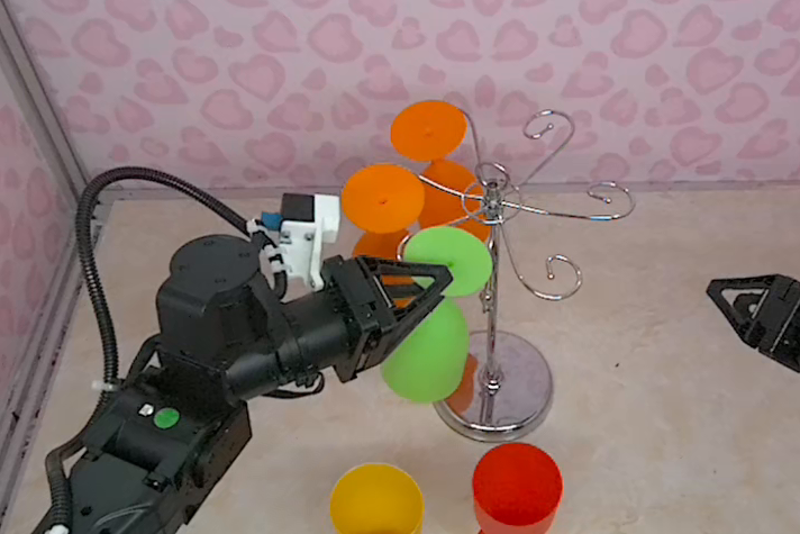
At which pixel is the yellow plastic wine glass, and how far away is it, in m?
(378, 514), 0.796 m
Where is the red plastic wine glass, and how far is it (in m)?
(516, 490), 0.764 m
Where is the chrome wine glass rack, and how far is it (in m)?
(498, 398), 1.014 m
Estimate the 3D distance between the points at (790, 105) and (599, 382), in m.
0.48
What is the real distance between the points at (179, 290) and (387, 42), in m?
0.64
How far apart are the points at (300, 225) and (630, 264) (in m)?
0.61
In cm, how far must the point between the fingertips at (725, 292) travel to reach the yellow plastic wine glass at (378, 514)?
38.9
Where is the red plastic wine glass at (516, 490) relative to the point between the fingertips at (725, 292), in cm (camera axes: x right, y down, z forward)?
-19.9, 17.9, -2.8
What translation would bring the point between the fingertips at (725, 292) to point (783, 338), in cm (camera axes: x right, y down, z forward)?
1.2, 3.4, -10.5
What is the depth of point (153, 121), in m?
1.17
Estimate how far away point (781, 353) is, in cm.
69.4
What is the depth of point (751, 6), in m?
1.04
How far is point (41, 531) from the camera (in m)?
0.48
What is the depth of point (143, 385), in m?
0.56
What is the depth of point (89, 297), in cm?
59.6
